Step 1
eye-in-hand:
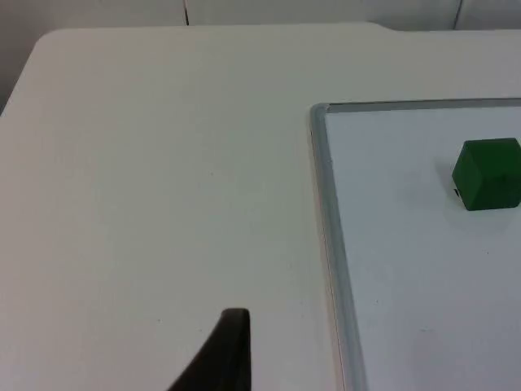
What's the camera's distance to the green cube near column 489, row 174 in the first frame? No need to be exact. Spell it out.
four hundred fifty-four millimetres

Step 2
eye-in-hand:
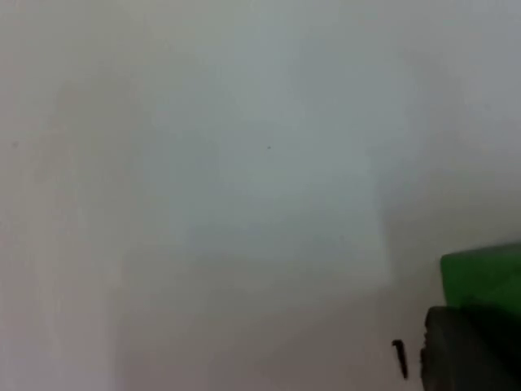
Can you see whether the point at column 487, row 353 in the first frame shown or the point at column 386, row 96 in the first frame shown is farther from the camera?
the point at column 386, row 96 in the first frame shown

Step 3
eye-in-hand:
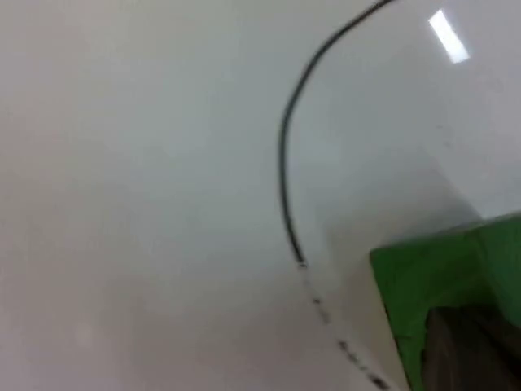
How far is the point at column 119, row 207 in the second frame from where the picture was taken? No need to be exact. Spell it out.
one hundred twenty millimetres

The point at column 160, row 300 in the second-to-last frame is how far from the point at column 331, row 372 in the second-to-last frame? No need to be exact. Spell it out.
forty-seven millimetres

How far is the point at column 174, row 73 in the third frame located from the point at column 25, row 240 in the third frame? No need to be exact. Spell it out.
sixty-nine millimetres

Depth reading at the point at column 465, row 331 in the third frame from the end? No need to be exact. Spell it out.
four hundred nine millimetres

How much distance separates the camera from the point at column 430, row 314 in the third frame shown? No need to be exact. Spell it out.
one hundred fifteen millimetres

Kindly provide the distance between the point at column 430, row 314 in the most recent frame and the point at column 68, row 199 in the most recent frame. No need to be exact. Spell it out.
one hundred three millimetres

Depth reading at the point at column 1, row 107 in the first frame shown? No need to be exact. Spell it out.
seven hundred ninety-one millimetres

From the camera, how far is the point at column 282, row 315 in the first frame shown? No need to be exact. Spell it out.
four hundred twenty millimetres

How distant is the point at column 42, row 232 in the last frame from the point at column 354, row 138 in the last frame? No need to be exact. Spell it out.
one hundred seven millimetres

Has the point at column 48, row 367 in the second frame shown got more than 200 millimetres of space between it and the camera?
no

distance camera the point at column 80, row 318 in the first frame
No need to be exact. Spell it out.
four hundred eighteen millimetres

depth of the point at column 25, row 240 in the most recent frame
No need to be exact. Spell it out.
one hundred forty millimetres

